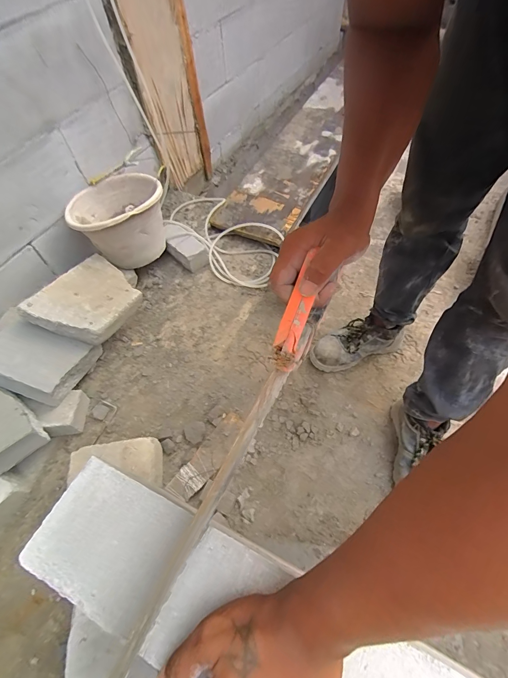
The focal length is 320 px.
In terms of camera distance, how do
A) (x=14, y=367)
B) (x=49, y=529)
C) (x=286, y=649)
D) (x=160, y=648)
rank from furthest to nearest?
1. (x=14, y=367)
2. (x=49, y=529)
3. (x=160, y=648)
4. (x=286, y=649)

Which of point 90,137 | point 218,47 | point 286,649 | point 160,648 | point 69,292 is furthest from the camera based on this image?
point 218,47

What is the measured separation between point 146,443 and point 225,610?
59.6 centimetres

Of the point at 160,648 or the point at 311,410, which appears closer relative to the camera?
the point at 160,648

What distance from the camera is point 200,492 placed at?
2.514ft

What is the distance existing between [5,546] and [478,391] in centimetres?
111.6

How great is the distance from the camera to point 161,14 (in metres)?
1.031

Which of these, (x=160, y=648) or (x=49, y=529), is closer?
(x=160, y=648)

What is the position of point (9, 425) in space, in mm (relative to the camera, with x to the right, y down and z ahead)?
(-564, 200, 739)

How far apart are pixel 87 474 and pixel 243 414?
0.567 m

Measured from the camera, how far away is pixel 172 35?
1.109 m

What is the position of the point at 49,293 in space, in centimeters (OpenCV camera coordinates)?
(-55.0, -12.2, 85.9)

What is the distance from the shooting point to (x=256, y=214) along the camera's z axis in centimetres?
124.5

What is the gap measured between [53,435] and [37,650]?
43.3 cm

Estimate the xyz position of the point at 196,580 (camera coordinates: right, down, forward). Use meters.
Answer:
(-0.048, 0.201, 0.266)

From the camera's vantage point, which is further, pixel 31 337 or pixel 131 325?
pixel 131 325

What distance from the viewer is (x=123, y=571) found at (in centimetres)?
26.9

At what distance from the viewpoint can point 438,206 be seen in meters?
0.535

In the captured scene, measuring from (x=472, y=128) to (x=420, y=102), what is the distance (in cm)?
19.3

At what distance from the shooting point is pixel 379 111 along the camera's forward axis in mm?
321

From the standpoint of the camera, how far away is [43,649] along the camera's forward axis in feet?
2.117

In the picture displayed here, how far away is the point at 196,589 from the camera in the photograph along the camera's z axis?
0.863ft

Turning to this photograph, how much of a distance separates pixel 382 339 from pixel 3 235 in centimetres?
108.6
